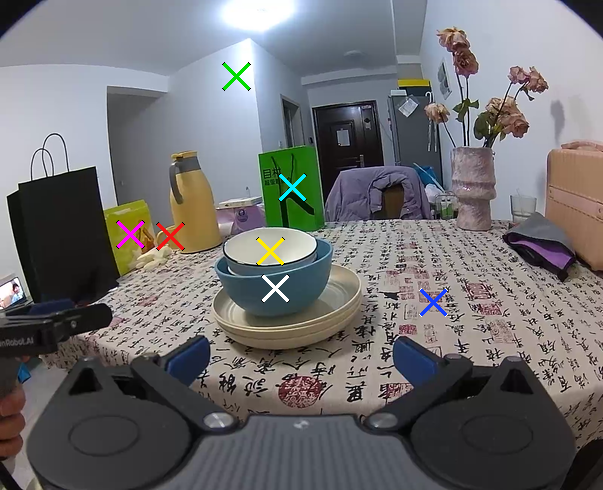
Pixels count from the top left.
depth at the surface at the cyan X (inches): 33.5
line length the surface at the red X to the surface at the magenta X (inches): 7.1
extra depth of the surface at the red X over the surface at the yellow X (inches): 21.6
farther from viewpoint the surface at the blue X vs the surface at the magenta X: surface at the magenta X
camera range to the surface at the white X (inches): 11.3
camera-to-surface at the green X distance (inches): 104.6
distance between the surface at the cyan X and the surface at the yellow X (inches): 21.7
